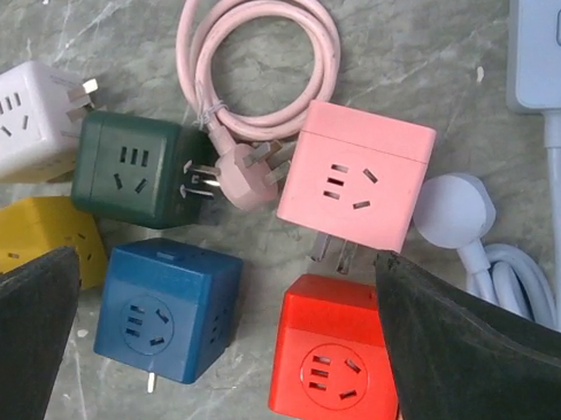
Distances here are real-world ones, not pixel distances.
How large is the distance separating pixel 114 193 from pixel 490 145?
201 mm

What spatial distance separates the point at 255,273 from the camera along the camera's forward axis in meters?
0.302

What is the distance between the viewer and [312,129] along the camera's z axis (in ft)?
0.764

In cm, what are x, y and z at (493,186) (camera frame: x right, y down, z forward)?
(11.3, -1.3, 27.4)

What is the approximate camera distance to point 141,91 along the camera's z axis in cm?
31.2

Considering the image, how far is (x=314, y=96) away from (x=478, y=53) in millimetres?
90

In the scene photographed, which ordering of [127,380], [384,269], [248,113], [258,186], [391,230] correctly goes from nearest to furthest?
[384,269] < [391,230] < [258,186] < [248,113] < [127,380]

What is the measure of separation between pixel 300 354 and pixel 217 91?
162 mm

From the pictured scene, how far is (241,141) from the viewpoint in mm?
290

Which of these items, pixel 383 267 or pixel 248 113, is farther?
pixel 248 113

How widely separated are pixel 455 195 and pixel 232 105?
0.138m

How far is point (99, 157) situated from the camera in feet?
0.849

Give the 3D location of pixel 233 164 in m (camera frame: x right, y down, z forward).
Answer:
(-0.025, -0.024, 0.264)

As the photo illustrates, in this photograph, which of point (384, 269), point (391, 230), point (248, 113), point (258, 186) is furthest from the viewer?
point (248, 113)

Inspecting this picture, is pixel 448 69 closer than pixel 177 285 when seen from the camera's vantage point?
No

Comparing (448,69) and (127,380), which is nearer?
(448,69)

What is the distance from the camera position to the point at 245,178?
265 mm

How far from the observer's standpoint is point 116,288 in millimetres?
255

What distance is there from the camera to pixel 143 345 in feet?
0.832

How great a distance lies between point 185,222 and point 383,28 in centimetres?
15.7

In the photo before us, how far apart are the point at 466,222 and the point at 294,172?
8.5 cm

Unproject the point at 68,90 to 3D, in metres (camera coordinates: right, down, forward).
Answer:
(-0.127, -0.072, 0.287)

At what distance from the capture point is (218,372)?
309mm
